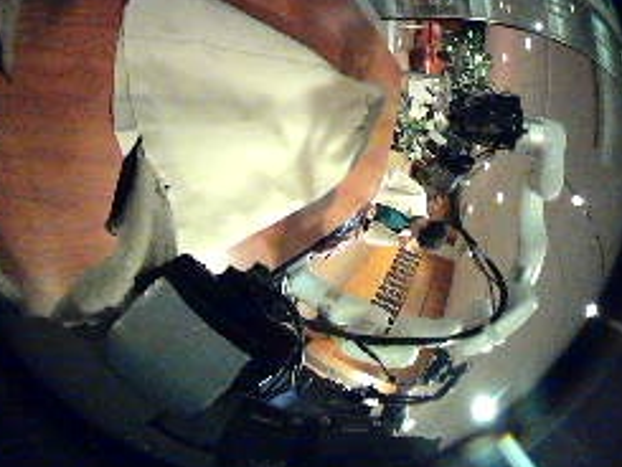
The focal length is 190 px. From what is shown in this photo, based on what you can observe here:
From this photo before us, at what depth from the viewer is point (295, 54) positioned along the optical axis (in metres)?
0.144

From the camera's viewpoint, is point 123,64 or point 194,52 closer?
point 123,64

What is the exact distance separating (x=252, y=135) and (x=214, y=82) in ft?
0.240

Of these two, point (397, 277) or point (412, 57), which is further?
point (397, 277)

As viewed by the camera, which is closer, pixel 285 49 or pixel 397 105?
pixel 285 49

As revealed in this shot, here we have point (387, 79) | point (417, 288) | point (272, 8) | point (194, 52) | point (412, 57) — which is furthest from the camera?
point (417, 288)

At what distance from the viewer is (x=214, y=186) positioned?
188mm

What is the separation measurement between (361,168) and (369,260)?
5.637 meters

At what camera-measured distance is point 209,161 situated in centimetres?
16.6

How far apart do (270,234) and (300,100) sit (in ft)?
0.773

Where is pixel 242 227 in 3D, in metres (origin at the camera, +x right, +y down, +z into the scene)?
(-0.086, -0.004, 0.246)

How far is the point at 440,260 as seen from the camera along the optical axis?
582.6 cm

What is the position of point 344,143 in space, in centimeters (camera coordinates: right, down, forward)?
(6.3, -15.5, 31.9)

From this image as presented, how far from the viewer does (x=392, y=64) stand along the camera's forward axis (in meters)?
0.490

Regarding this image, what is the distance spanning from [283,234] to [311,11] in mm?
404

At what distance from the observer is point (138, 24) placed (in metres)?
0.042

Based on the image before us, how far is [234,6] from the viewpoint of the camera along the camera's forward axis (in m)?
0.088

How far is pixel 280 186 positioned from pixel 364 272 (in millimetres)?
5780

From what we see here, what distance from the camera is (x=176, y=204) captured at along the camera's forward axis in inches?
6.43

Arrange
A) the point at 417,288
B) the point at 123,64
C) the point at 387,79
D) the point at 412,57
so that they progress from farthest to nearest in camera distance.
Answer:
the point at 417,288 → the point at 412,57 → the point at 387,79 → the point at 123,64

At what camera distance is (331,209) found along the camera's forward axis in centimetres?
52.6

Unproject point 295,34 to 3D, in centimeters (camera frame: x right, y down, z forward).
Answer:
(-1.5, -26.2, 16.3)

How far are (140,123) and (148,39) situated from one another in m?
0.070
